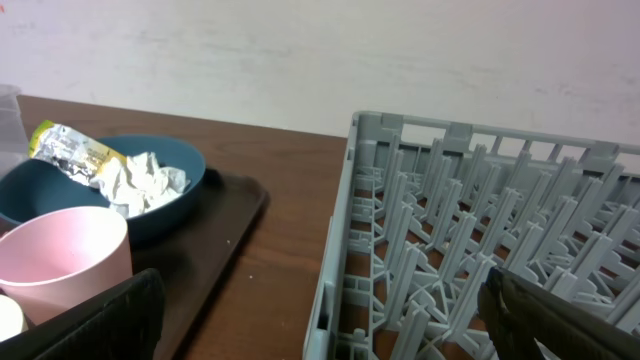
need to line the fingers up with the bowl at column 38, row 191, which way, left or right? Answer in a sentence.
With the gripper as reference, the bowl at column 38, row 191 sits to the left.
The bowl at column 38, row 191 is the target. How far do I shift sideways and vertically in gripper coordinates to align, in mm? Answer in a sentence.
The sideways and vertical offset from the gripper's axis to the bowl at column 38, row 191 is 311mm to the left and 90mm down.
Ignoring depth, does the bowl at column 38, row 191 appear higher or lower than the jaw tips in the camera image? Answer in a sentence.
The bowl at column 38, row 191 is higher in the camera image.
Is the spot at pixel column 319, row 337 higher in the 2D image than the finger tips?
No.
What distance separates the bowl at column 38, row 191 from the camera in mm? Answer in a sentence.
The z-distance from the camera to the bowl at column 38, row 191 is 356mm.
